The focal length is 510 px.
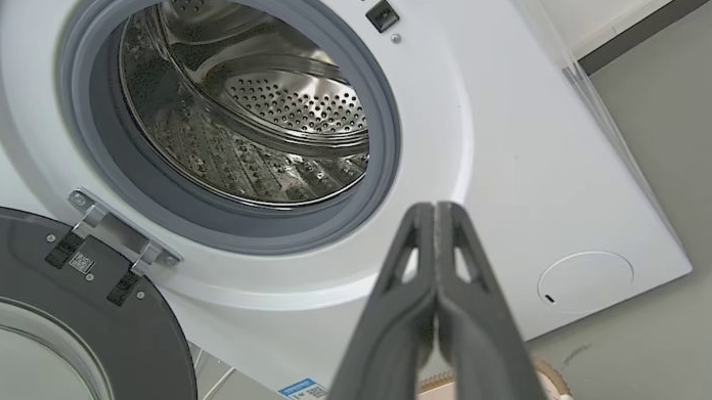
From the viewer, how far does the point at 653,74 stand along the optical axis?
0.87m

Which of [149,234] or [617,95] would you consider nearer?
[149,234]

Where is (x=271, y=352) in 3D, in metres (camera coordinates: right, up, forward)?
(-0.119, -0.216, 0.745)

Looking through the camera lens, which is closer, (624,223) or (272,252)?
(624,223)

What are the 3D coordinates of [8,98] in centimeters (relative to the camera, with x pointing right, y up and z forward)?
(-34.9, 10.3, 55.0)

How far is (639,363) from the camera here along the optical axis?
56.5 centimetres

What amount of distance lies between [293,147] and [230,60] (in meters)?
0.19

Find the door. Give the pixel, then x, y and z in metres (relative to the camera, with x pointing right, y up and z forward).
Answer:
[153,398], at (-0.228, -0.225, 0.609)

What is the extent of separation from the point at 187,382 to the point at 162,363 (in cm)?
3.9

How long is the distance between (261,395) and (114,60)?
827mm

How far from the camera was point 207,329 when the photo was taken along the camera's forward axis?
2.392 feet

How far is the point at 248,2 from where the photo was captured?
446mm

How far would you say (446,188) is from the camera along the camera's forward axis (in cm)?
53.8

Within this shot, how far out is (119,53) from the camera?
0.53 meters

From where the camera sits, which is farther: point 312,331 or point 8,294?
point 312,331

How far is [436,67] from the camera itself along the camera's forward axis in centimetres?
45.5

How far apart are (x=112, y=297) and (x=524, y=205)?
1.535ft

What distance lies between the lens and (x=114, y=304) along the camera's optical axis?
0.60m
